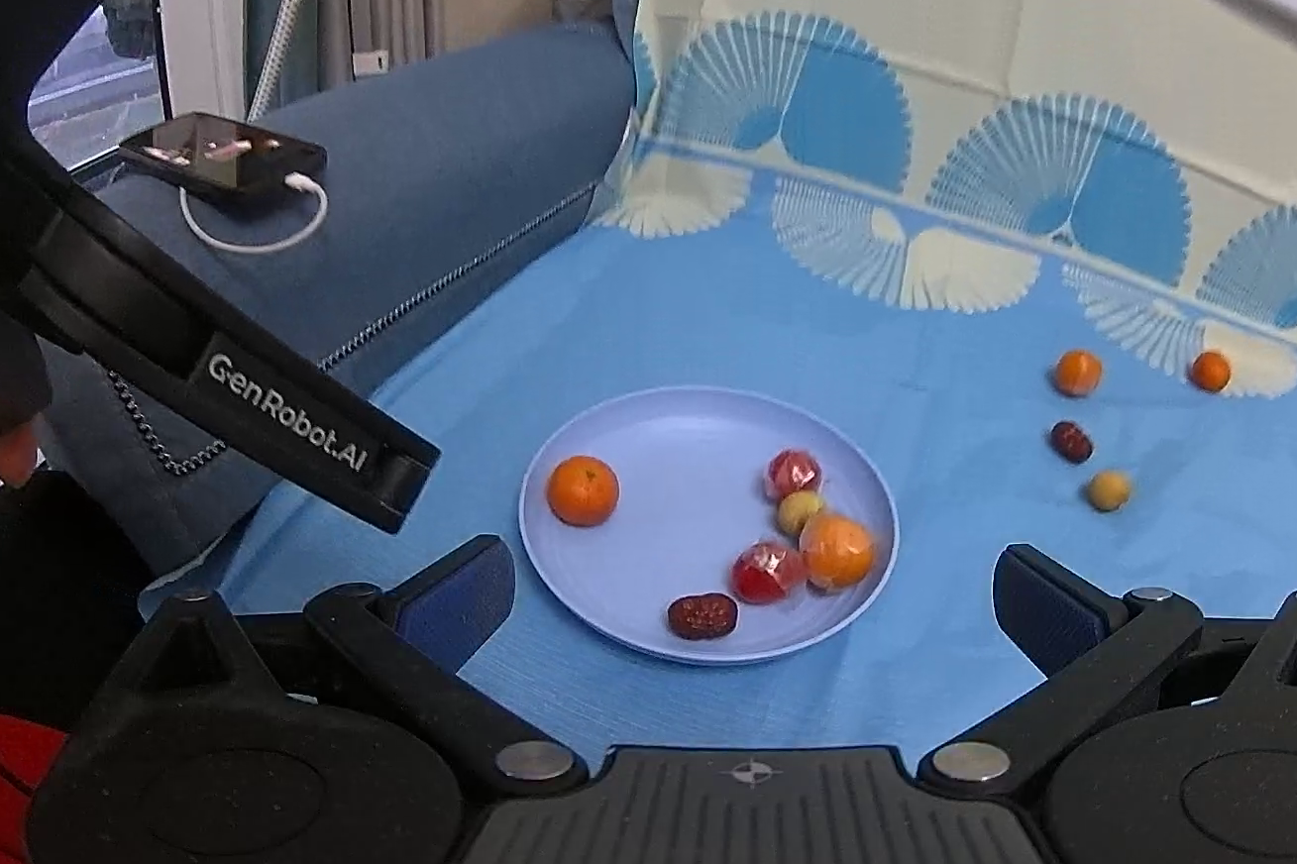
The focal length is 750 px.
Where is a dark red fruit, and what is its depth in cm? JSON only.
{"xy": [698, 617], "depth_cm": 32.6}
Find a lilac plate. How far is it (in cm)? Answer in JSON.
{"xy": [687, 452], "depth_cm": 43.6}
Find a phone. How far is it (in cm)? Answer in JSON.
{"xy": [224, 162], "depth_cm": 34.1}
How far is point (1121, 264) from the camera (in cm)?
68.0
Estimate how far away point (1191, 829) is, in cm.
4.3
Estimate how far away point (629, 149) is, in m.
0.735
